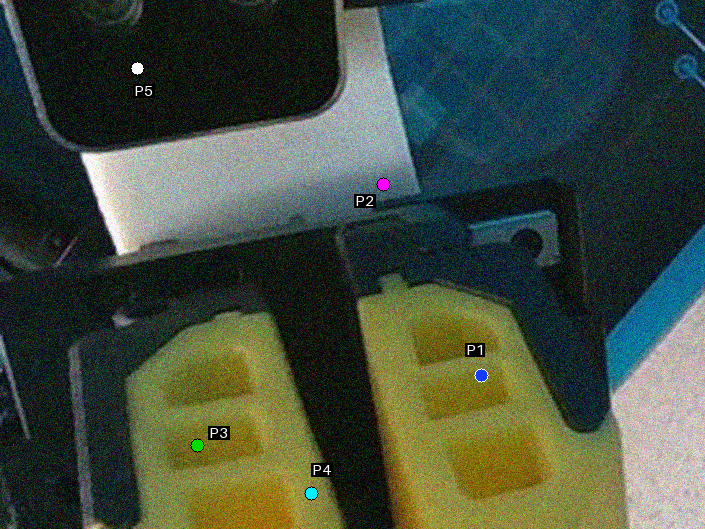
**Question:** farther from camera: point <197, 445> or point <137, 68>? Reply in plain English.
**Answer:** Between point <197, 445> and point <137, 68>, the greater distance from the camera belongs to point <137, 68>.

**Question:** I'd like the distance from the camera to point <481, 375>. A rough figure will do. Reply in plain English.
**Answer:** The distance between the camera and point <481, 375> comes out to 0.12m.

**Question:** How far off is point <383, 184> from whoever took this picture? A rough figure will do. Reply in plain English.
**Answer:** The image puts point <383, 184> at a depth of 0.16m.

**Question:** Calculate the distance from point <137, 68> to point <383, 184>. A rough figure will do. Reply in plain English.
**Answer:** The vector from point <137, 68> to point <383, 184> has a length of 0.04m.

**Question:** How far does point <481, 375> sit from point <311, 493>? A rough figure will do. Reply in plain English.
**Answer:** The distance separating point <311, 493> and point <481, 375> is roughly 0.03m.

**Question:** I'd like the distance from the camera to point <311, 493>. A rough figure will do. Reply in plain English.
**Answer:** The camera sees point <311, 493> at a depth of 0.11m.

